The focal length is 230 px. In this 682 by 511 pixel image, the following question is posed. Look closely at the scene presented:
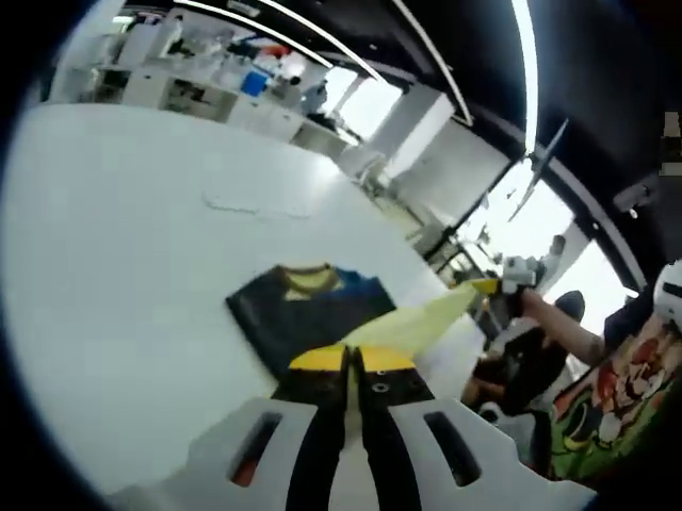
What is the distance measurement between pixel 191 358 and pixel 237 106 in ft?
7.329

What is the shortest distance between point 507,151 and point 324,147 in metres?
3.610

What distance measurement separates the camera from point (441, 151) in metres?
4.248

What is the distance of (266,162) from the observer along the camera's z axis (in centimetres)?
68.8

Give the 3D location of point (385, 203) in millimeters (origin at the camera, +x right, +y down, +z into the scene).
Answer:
(630, -843, 3973)

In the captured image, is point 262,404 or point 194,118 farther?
point 194,118

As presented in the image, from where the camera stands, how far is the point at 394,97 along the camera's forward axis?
4.153m

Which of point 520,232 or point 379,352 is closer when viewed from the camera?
point 379,352

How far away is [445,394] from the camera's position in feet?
1.202

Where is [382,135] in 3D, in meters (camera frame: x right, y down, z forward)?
(0.642, -2.311, 4.110)

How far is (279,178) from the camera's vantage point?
65.1 cm

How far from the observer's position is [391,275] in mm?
613

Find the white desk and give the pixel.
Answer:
(128, 234)

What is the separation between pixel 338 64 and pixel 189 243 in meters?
6.915

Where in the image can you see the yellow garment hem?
[418, 326]

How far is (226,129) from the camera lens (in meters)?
0.718

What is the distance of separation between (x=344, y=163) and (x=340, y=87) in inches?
153.21

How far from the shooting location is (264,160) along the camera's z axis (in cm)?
69.7

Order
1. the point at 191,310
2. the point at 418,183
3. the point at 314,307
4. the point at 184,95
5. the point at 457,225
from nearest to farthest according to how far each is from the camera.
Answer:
the point at 191,310 → the point at 314,307 → the point at 457,225 → the point at 184,95 → the point at 418,183
